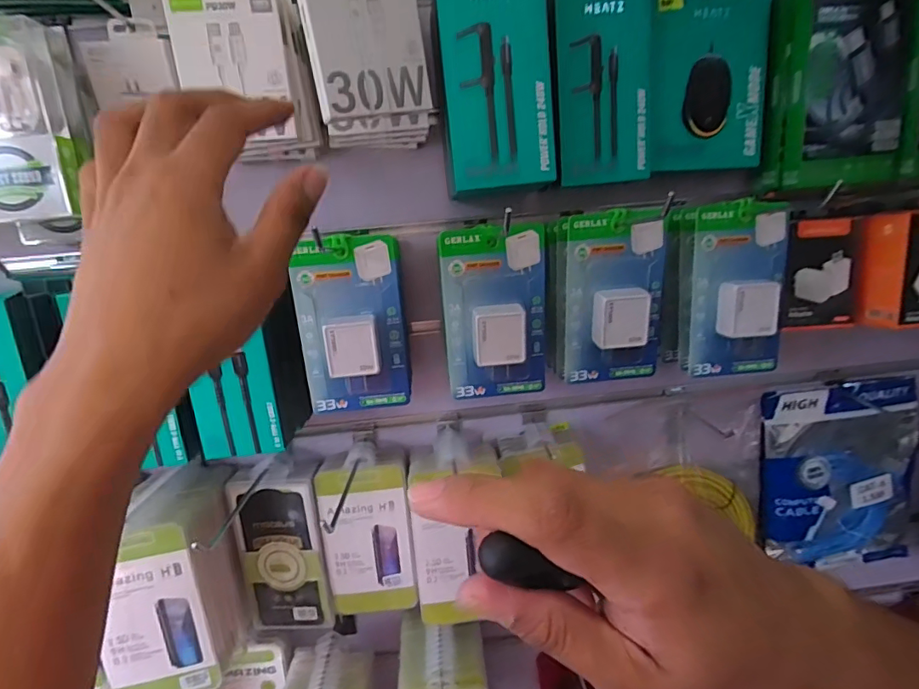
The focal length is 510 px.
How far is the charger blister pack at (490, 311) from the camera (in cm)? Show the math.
Endpoints: (489, 224), (501, 395)
Actual span ≈ 14.2 cm
Span in pixels = sqrt((501 - 489)^2 + (395 - 224)^2) = 171 px
Distance from the camera = focal length * actual span / span in pixels = 510 * 14.2 / 171 = 42.4 cm
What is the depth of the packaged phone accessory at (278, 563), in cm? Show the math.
Endpoints: (269, 487), (294, 628)
Actual span ≈ 15.0 cm
Span in pixels = sqrt((294 - 269)^2 + (628 - 487)^2) = 143 px
Distance from the camera = focal length * actual span / span in pixels = 510 * 15.0 / 143 = 53.5 cm
